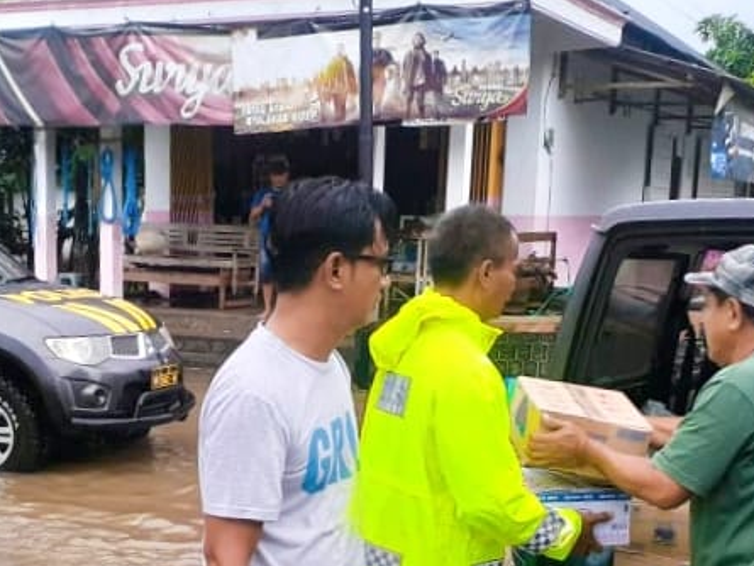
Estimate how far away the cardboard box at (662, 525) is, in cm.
307.4
